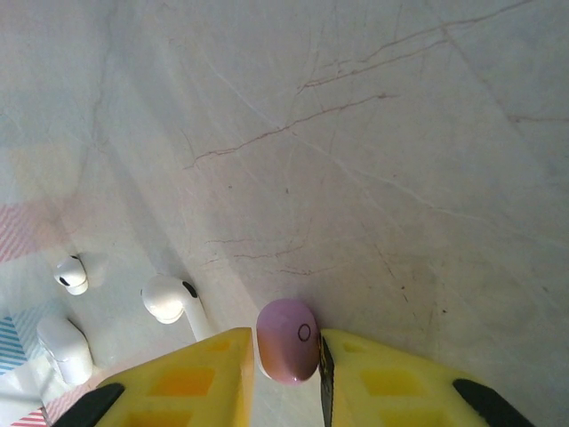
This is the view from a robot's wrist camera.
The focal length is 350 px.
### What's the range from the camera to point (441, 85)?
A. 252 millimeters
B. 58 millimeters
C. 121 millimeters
B. 58 millimeters

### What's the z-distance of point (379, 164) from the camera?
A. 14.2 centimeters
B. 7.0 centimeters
B. 7.0 centimeters

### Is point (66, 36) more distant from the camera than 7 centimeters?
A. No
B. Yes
B. Yes

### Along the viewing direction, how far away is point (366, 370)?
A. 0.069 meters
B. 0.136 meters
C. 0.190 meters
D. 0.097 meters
A. 0.069 meters

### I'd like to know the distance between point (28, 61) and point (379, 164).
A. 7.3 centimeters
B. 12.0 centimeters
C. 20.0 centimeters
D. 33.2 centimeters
C. 20.0 centimeters

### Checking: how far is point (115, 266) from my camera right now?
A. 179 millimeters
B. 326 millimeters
A. 179 millimeters

